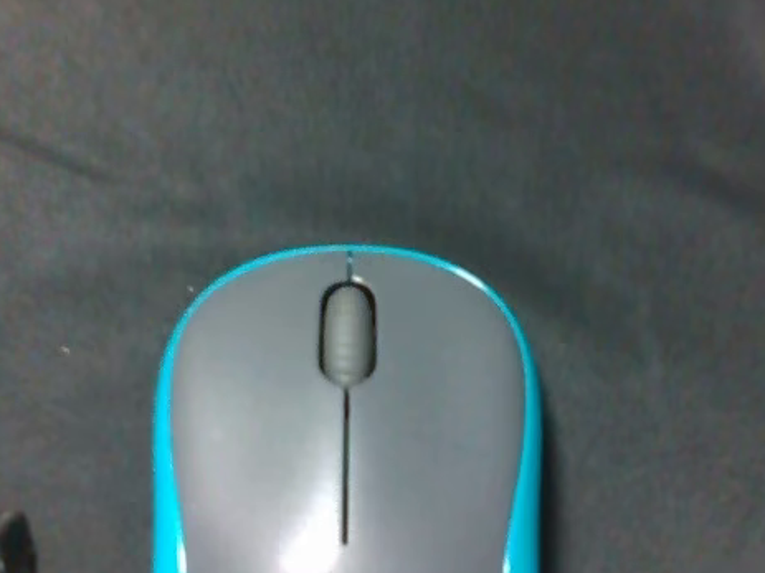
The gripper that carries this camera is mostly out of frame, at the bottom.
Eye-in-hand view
How far is the mouse in front of your fingers, counting only the gripper's forward direction in metres? Leave out the unit.
=> 0.023
What move in the plane perpendicular to the gripper's axis makes the tool tip face the mouse head-on in metres?
=> left: 0.007 and up: 0.008
